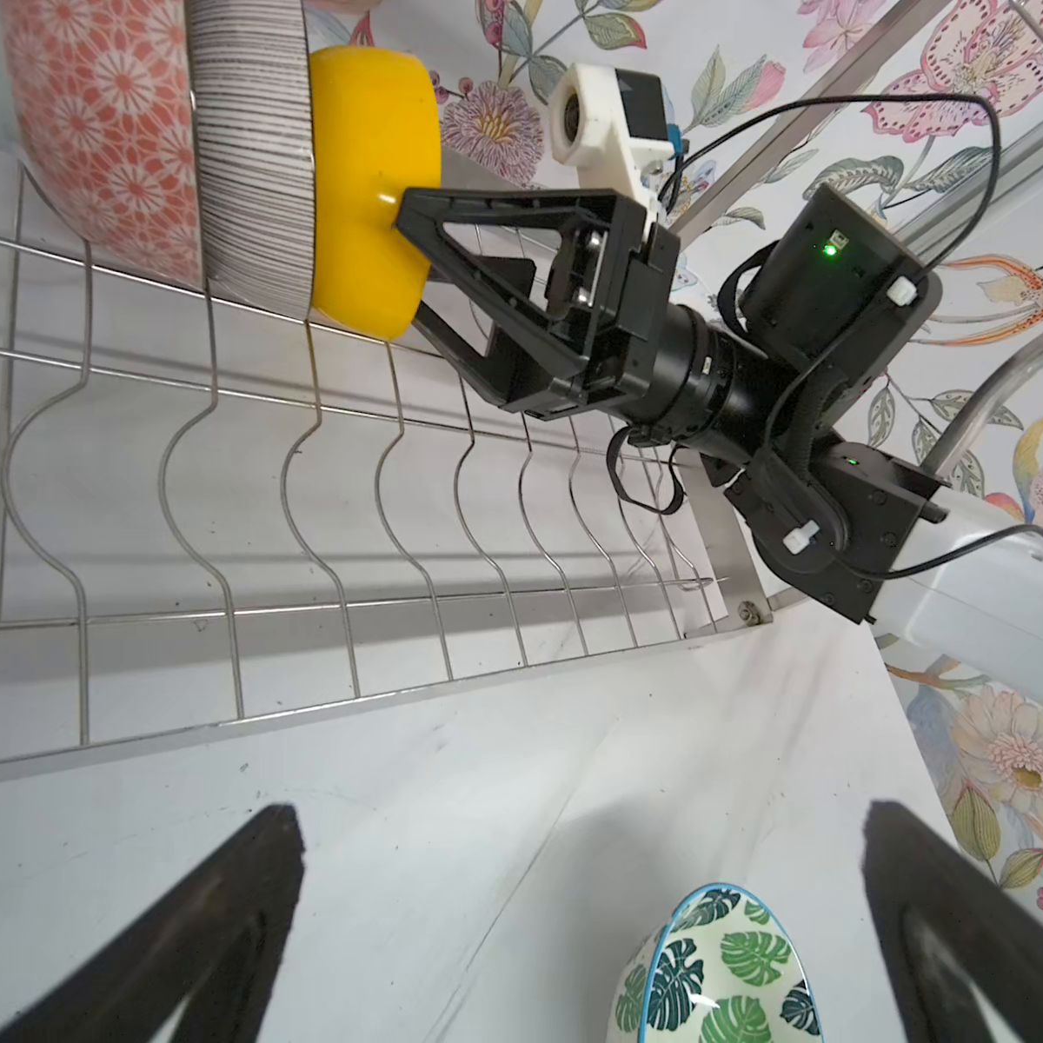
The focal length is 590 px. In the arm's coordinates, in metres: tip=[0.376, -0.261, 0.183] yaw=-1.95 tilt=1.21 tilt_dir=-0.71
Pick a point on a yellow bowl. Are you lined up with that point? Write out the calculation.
Yellow bowl: pixel (362, 182)
Where the gripper would land if lowered straight down: (264, 900)
Error right in the picture ≈ -0.060 m (measured in the arm's xy plane; from this camera angle, the point appears right of the landing spot)
Error up in the picture ≈ 0.198 m
Picture right, in the arm's axes = (cos(yaw), sin(yaw)) = (cos(-1.95), sin(-1.95)) = (-0.370, -0.929)
Picture up, in the arm's axes = (-sin(yaw), cos(yaw)) = (0.929, -0.370)
Move = error right * picture right + error up * picture up = -0.060 * (-0.370, -0.929) + 0.198 * (0.929, -0.370) = (0.206, -0.018) m
Target = tip + move = (0.376, -0.261) + (0.206, -0.018) = (0.582, -0.279) m
Distance to move = sqrt(0.206^2 + (-0.018)^2) = 0.207 m
Lined up (within 0.02 m)? 0.207 >= 0.02, so no
